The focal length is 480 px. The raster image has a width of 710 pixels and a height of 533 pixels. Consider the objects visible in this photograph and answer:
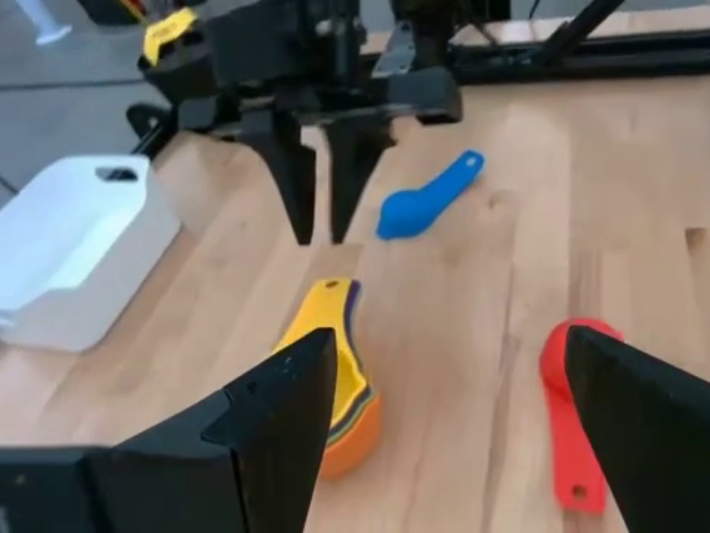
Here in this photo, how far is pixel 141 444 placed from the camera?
2.43 inches

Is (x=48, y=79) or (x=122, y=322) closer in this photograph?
(x=122, y=322)

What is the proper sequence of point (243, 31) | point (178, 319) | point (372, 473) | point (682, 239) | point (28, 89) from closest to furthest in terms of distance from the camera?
point (243, 31) < point (372, 473) < point (682, 239) < point (178, 319) < point (28, 89)

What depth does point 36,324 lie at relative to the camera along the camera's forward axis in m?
0.428

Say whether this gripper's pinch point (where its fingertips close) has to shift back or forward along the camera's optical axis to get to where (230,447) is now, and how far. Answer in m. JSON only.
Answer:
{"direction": "back", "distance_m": 0.045}

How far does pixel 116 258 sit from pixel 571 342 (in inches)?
18.04

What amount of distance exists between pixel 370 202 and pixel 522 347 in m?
0.231

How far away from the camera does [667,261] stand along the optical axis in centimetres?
36.2

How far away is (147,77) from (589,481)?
657 millimetres

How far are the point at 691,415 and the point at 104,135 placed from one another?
3203 millimetres

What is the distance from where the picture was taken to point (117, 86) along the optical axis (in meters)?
3.269

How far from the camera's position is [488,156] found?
0.507m

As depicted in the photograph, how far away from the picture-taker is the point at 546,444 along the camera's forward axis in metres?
0.297

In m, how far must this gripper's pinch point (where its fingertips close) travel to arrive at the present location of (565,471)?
0.224

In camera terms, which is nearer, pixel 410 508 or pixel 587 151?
pixel 410 508

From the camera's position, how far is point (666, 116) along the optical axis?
47.8 cm

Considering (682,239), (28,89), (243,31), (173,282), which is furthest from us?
(28,89)

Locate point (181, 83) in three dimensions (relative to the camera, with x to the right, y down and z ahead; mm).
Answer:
(-218, -231, 631)

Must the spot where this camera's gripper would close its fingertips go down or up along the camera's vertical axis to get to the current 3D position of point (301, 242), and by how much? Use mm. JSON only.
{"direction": "up", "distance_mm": 36}

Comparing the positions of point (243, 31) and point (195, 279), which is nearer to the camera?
point (243, 31)

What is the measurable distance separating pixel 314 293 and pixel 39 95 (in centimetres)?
393.7

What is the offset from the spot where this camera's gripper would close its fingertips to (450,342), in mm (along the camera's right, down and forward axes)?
(53, 39, 259)

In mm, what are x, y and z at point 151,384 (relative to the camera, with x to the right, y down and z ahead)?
(-169, 99, 416)

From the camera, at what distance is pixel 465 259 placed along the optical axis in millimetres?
419

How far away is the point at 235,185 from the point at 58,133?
2.941 m

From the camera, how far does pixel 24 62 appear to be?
4016mm

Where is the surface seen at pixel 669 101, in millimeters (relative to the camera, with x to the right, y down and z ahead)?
(346, -182, 493)
